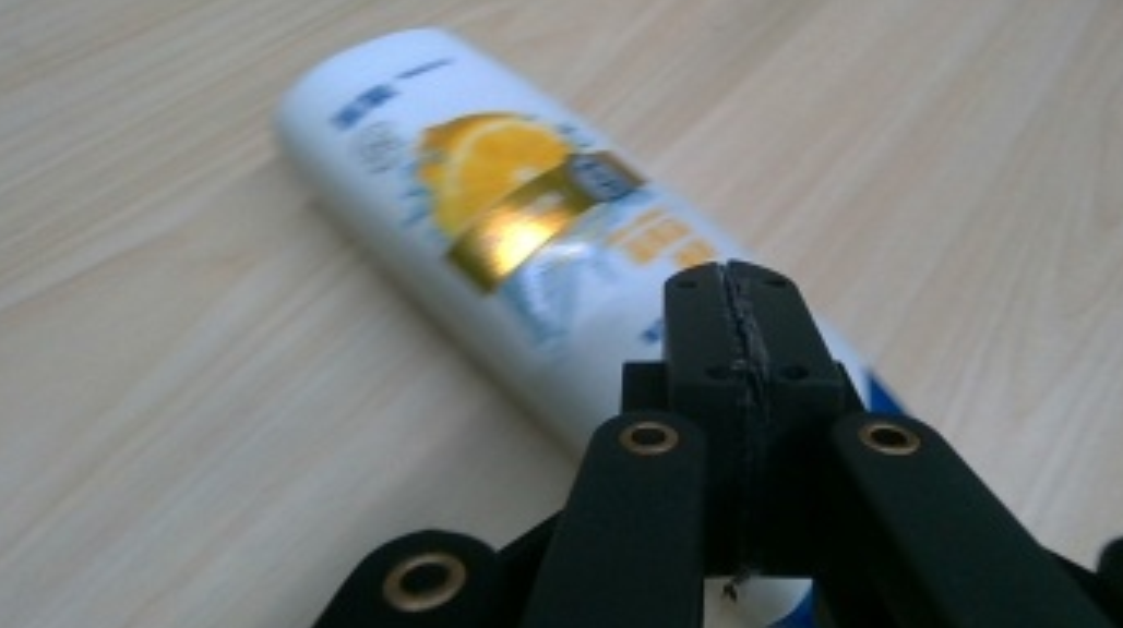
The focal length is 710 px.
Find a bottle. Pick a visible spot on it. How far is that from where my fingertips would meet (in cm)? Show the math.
Where the fingertips would meet: pixel (722, 322), depth ≈ 11.4 cm
Bottle: pixel (525, 230), depth ≈ 14.2 cm
Forward = object depth - fingertip depth = 14.2 - 11.4 = 2.8 cm
Right of the fingertips ≈ -3.7 cm
Down from the fingertips ≈ -1.6 cm
Straight-line distance = √(forward² + right² + down²) = √(2.8² + (-3.7)² + (-1.6)²) = 4.9 cm
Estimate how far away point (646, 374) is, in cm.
8.9
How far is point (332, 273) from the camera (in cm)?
17.0
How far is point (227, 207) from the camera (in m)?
0.174
